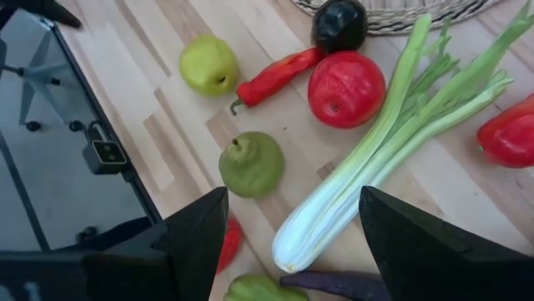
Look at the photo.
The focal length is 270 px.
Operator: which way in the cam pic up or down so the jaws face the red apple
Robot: up
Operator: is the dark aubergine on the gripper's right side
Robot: yep
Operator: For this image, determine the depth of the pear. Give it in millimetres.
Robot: approx. 292 millimetres
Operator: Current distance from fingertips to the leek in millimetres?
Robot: approx. 209 millimetres
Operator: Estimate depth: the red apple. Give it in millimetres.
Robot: approx. 263 millimetres
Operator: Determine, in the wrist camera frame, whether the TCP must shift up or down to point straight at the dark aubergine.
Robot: up
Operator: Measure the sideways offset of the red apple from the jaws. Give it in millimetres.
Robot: right by 63 millimetres
